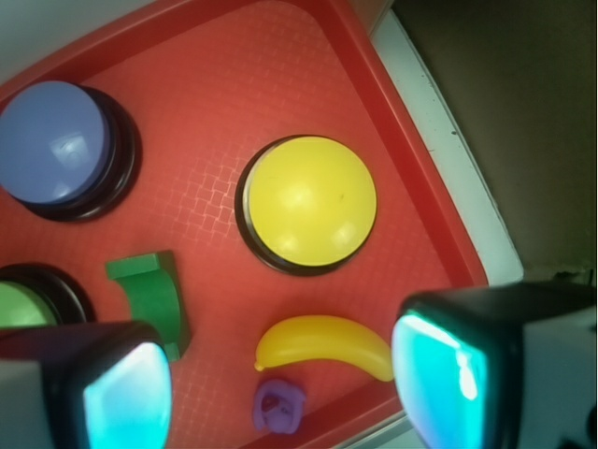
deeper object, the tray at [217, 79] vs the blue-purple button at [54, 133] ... tray
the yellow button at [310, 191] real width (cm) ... 7.3
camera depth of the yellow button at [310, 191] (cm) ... 16.3
